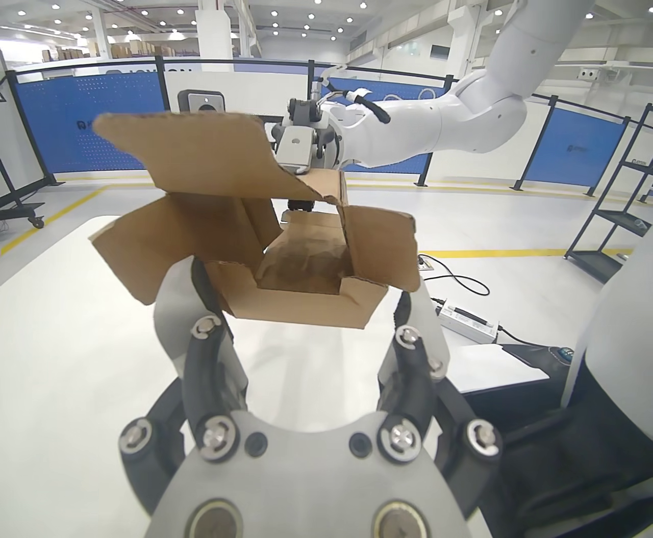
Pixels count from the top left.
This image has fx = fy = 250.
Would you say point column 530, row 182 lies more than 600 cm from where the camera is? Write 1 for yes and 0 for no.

0

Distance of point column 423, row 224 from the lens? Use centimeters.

214 cm.

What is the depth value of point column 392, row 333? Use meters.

0.34 m.

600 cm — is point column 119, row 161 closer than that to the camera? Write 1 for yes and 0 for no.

1

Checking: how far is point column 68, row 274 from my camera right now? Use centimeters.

38 cm.

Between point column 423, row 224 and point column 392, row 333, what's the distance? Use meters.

2.07 m.

